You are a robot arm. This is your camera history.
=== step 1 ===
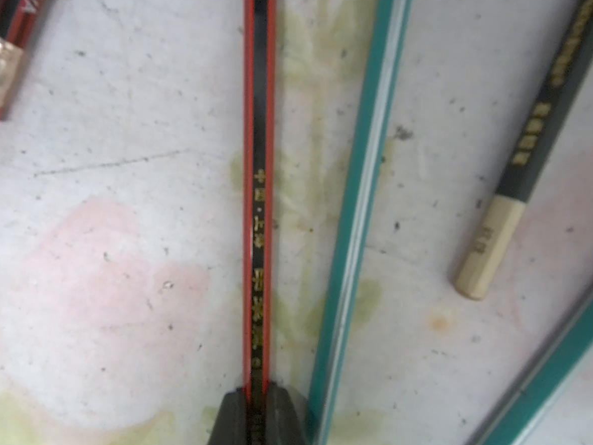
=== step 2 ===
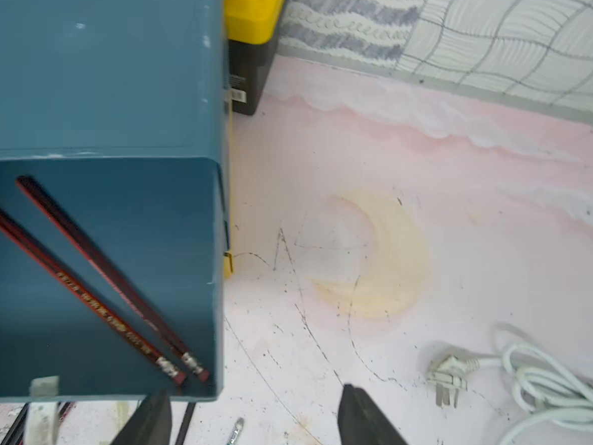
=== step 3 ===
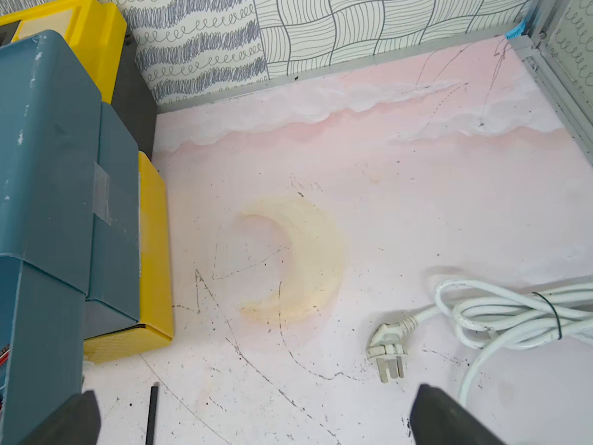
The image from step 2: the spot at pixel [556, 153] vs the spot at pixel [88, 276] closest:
The spot at pixel [88, 276].
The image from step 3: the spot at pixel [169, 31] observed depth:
461 mm.
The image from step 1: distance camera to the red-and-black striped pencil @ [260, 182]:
83 mm.
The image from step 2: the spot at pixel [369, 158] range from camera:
471 mm.
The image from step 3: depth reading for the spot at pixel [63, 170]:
224 mm.
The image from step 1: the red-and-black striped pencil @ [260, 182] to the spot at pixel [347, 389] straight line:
61 mm.
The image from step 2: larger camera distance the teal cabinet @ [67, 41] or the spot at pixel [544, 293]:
The spot at pixel [544, 293].
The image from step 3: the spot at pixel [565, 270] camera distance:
362 mm.
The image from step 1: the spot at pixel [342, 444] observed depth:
105 mm.
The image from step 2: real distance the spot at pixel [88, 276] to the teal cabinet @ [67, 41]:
145 mm.
